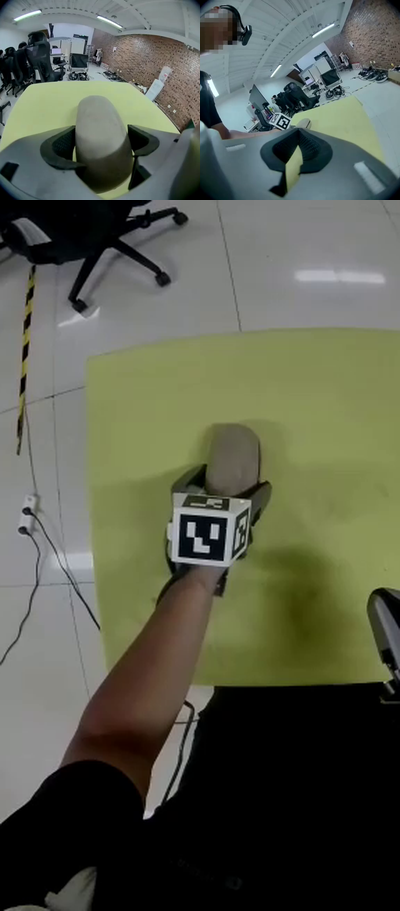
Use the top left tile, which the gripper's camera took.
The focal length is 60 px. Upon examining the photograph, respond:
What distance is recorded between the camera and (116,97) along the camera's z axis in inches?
8.95

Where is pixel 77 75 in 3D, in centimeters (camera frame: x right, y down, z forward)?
(-75.1, -79.7, 180.9)

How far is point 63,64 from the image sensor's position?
0.833 meters

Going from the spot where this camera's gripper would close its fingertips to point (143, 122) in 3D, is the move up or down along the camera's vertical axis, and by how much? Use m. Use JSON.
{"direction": "down", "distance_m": 0.023}

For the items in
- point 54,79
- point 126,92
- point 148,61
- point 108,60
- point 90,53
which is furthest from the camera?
point 90,53

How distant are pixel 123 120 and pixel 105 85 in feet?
0.644

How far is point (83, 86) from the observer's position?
0.247 m

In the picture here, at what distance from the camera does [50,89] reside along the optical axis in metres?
0.186

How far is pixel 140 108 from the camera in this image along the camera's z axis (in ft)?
0.668

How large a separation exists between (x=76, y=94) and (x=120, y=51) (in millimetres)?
3764

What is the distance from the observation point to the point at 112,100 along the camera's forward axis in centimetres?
20.5

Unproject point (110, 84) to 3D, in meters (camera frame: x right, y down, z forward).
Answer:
(0.059, -0.086, 0.315)

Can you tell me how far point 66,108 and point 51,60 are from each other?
430.6 centimetres

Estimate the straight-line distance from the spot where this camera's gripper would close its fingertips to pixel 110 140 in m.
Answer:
0.050

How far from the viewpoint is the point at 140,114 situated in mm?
177

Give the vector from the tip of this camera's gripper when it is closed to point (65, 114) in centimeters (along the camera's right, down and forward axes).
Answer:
(-9.2, -1.3, 1.6)

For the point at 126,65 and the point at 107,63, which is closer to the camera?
the point at 126,65

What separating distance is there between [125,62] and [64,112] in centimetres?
333.5

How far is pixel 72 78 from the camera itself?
66.57 inches

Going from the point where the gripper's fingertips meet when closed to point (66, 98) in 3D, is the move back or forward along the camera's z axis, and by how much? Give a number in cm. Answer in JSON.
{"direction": "forward", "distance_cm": 5.7}

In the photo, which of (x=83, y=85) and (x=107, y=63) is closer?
(x=83, y=85)

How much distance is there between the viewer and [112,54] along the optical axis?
316.4cm

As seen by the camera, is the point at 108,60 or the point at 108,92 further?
the point at 108,60

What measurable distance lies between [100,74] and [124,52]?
5.797 feet

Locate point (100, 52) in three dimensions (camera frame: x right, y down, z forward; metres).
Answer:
(-0.003, -3.649, 3.720)

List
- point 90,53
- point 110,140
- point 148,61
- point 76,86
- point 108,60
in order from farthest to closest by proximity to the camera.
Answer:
point 90,53
point 108,60
point 148,61
point 76,86
point 110,140

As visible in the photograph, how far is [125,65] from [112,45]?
6.459ft
